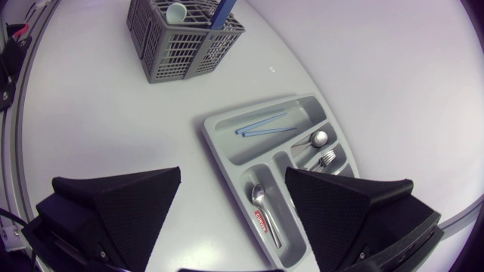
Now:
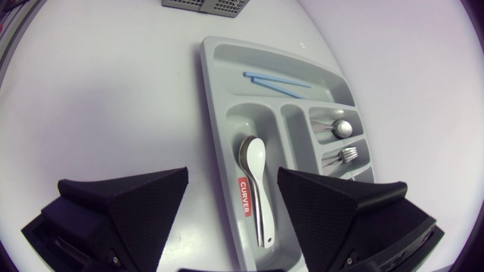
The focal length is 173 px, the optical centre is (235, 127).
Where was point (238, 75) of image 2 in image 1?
[232, 135]
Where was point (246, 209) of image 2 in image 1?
[264, 229]
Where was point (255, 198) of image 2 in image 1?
[268, 221]
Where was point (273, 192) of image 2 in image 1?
[278, 213]
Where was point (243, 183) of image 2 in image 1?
[257, 214]
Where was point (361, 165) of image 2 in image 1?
[340, 164]
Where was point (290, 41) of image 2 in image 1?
[262, 72]
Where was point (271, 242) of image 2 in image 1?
[285, 243]
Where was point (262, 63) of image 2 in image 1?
[248, 117]
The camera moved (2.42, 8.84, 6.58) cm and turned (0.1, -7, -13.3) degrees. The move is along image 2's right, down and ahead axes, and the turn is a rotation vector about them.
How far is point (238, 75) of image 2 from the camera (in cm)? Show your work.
In image 1: (232, 135)
Lens distortion: small
Corrected for the turn = (232, 135) rotated by (-0.1, 7, 13.3) degrees = (251, 137)
Parallax in y = 137 - 75 = 62 px
Pixels from centre = 137 - 127 = 10 px
Depth = (focal length · move down - pixels from centre · move ahead) / parallax = (173 · 8.84 - 10 · 6.58) / 62 = (1529.32 - 65.8) / 62 = 1463.52 / 62 = 23.6 cm
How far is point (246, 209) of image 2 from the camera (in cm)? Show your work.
In image 1: (264, 229)
Lens distortion: too large to triangulate
Depth ≈ 17.0 cm
